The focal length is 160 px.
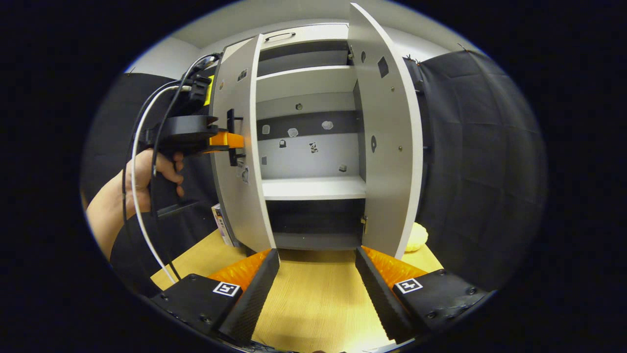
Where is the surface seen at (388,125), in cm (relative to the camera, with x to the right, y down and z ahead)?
(12.1, -10.2, 22.3)

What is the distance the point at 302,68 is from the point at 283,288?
836 mm

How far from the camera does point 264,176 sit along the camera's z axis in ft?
2.401

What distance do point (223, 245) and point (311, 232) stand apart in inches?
18.85

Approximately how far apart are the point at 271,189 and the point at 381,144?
419mm

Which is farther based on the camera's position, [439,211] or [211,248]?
[439,211]

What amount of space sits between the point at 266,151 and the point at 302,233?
44.3cm

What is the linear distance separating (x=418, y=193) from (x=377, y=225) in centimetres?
18.3

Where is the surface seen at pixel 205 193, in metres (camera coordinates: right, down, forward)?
(-0.739, 0.100, 0.872)

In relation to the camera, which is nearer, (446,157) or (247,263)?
(247,263)

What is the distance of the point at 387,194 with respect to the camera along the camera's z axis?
0.862 ft

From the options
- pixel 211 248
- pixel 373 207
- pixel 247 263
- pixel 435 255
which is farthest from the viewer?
pixel 435 255

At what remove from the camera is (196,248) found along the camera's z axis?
57.2 cm

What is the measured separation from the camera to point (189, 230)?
2.678 feet

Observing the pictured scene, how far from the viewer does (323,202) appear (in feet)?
2.414

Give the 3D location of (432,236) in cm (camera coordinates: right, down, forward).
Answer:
(82.2, 44.1, 80.2)

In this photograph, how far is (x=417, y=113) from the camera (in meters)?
0.144

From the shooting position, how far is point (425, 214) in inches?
34.44

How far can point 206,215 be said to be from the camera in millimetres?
907

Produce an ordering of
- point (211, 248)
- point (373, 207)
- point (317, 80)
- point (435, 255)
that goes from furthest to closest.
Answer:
point (435, 255) → point (211, 248) → point (317, 80) → point (373, 207)

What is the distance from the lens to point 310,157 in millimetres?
680

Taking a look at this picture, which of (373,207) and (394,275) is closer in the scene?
(394,275)

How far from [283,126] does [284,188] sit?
12.98 inches
